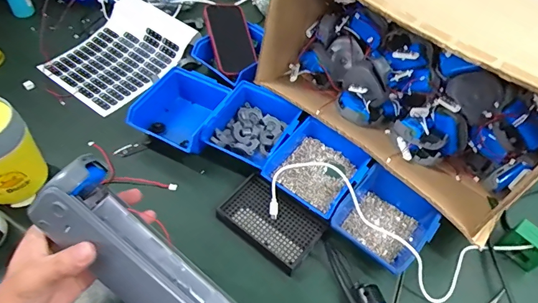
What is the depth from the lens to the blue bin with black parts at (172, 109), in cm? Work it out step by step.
Edges: (130, 106), (204, 145)
Physical span parallel to the image plane ≈ 14.1 cm
Apparent span = √((204 - 130)² + (145 - 106)²) = 84 px
Focal length ≈ 390 px
Distance from the camera = focal length · physical span / apparent span = 390 · 14.1 / 84 = 65.5 cm
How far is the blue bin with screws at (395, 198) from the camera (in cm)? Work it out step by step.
Edges: (346, 195), (419, 251)
Physical span parallel to the image plane ≈ 12.9 cm
Apparent span = √((419 - 346)² + (251 - 195)²) = 92 px
Distance from the camera = focal length · physical span / apparent span = 390 · 12.9 / 92 = 54.7 cm
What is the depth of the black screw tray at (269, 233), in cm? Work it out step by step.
Edges: (234, 192), (310, 251)
Physical span parallel to the image plane ≈ 13.6 cm
Apparent span = √((310 - 234)² + (251 - 192)²) = 96 px
Distance from the camera = focal length · physical span / apparent span = 390 · 13.6 / 96 = 55.2 cm
